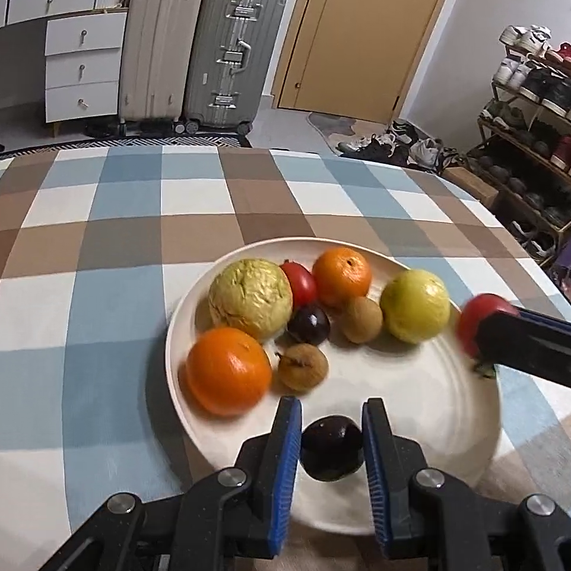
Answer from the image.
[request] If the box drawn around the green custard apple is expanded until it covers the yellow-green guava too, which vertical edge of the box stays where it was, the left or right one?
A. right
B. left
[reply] B
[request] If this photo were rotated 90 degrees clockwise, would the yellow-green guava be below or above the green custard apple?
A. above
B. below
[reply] B
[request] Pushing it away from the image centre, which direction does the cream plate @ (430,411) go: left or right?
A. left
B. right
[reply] B
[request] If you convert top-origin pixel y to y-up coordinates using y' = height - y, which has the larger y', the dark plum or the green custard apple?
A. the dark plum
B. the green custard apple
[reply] B
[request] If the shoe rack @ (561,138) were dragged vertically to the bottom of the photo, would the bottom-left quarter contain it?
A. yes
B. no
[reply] B
